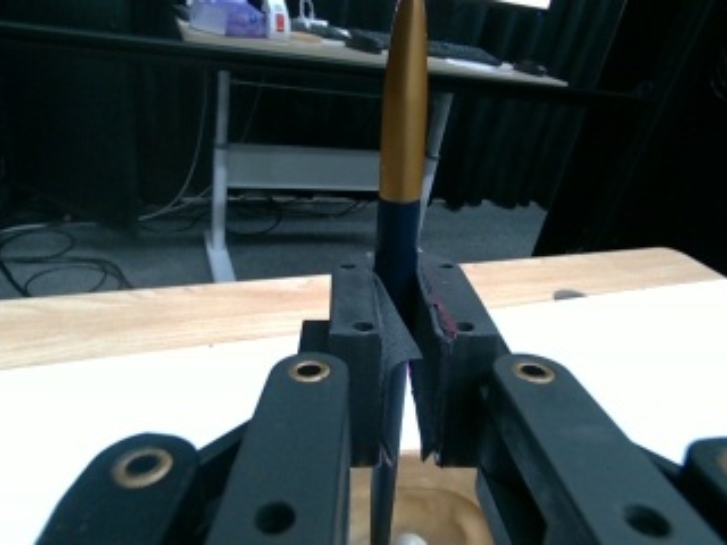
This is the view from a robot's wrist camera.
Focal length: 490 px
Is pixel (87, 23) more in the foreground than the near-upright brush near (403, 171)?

no

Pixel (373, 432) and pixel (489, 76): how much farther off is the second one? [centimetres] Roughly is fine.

109 cm

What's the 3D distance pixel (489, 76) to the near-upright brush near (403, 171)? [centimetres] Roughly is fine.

120 cm

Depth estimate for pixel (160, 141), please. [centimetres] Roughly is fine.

163 cm

